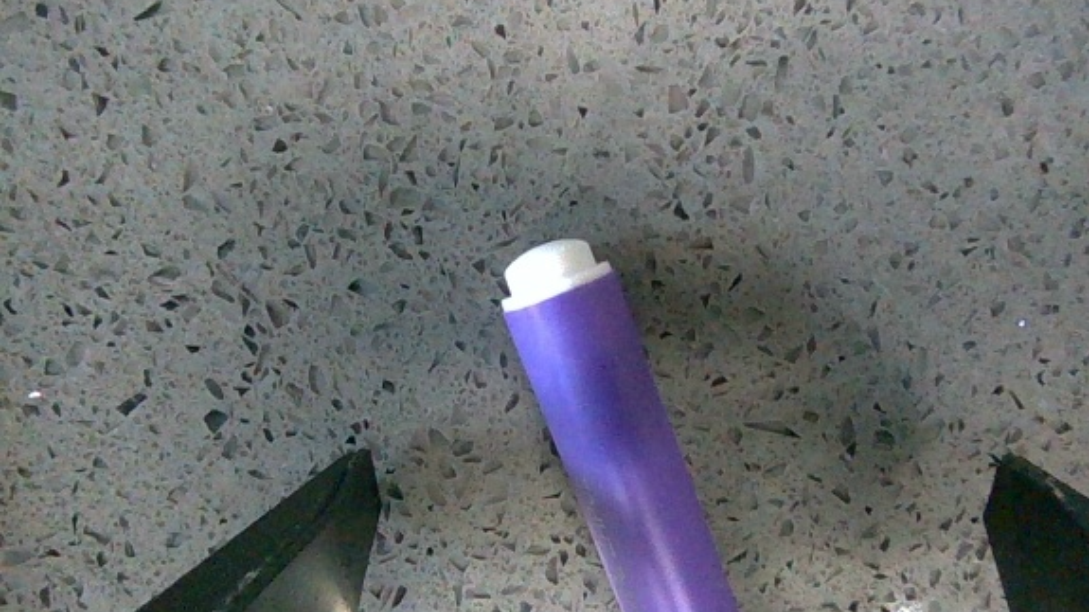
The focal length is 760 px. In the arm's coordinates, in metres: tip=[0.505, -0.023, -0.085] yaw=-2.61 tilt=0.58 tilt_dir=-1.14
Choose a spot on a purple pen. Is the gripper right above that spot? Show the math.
Purple pen: at (571, 323)
Spot straight below the gripper: (671, 483)
Error right in the image ≈ -0.015 m
Error up in the image ≈ 0.020 m
Image right, in the arm's axes = (cos(yaw), sin(yaw)) = (cos(-2.61), sin(-2.61)) = (-0.862, -0.507)
Image up, in the arm's axes = (-sin(yaw), cos(yaw)) = (0.507, -0.862)
Move = error right * image right + error up * image up = -0.015 * (-0.862, -0.507) + 0.020 * (0.507, -0.862) = (0.023, -0.010) m
New position = tip + move = (0.505, -0.023) + (0.023, -0.010) = (0.528, -0.033) m
Distance to move = sqrt(0.023^2 + (-0.010)^2) = 0.025 m
Lined up (within 0.02 m)? 0.025 >= 0.02, so no
